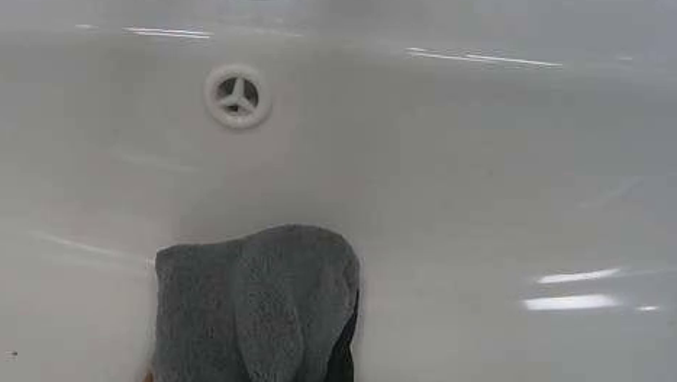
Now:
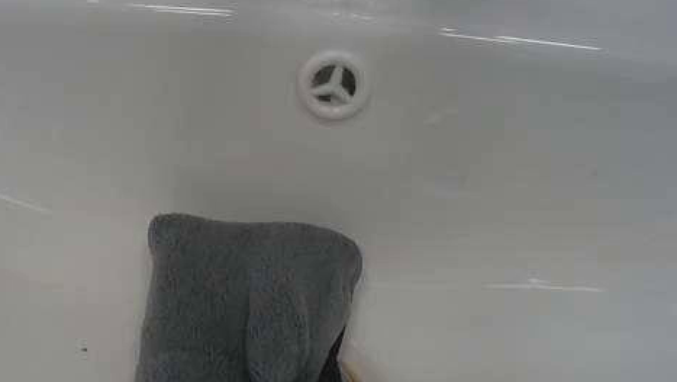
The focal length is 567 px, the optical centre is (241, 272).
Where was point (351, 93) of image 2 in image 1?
[255, 103]
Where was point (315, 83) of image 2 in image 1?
[220, 95]
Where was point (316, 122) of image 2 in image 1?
[227, 132]
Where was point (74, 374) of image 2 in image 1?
[6, 373]
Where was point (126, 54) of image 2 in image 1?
[44, 71]
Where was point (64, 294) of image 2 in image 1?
[0, 298]
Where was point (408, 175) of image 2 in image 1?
[315, 178]
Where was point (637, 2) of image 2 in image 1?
[524, 11]
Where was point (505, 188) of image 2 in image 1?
[406, 189]
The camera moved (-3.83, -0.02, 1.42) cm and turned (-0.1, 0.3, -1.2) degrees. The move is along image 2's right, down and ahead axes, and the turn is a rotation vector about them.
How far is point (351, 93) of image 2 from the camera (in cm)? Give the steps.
Match in image 1: (255, 103)
Lens distortion: small
Without the rotation = (255, 103) rotated by (0.1, -0.3, 1.2) degrees = (256, 102)
Disparity in x = 256 - 351 = -95 px
Pixels from centre = 256 - 241 = 15 px
Depth = (focal length × move right - pixels from centre × move ahead) / disparity = (567 × (-3.83) - 15 × 1.42) / (-95) = (-2171.61 - 21.3) / (-95) = -2192.91 / (-95) = 23.1 cm
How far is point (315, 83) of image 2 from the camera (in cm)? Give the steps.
Match in image 1: (220, 95)
Lens distortion: small
Without the rotation = (220, 95) rotated by (0.1, -0.3, 1.2) degrees = (221, 93)
Disparity in x = 221 - 315 = -94 px
Pixels from centre = 221 - 241 = -20 px
Depth = (focal length × move right - pixels from centre × move ahead) / disparity = (567 × (-3.83) - (-20) × 1.42) / (-94) = (-2171.61 - (-28.4)) / (-94) = -2143.21 / (-94) = 22.8 cm
